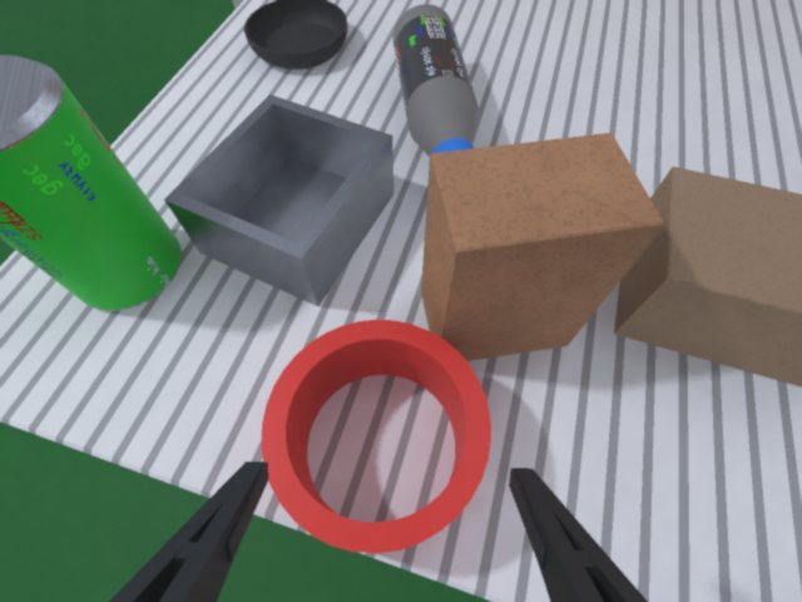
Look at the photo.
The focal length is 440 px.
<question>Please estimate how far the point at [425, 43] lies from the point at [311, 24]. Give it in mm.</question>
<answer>161 mm.</answer>
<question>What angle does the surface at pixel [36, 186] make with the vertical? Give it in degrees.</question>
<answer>0 deg.</answer>
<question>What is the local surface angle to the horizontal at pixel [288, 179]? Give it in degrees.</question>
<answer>0 deg.</answer>
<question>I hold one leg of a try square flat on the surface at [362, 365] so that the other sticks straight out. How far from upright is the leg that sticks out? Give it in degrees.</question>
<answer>90 deg.</answer>
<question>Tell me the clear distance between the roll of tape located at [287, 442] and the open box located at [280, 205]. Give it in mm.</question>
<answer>43 mm.</answer>
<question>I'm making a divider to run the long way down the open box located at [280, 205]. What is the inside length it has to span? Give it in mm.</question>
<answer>87 mm.</answer>
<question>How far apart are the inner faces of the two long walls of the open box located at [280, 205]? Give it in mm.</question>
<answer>76 mm.</answer>
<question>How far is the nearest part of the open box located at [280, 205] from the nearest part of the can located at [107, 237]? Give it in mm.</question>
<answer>10 mm.</answer>
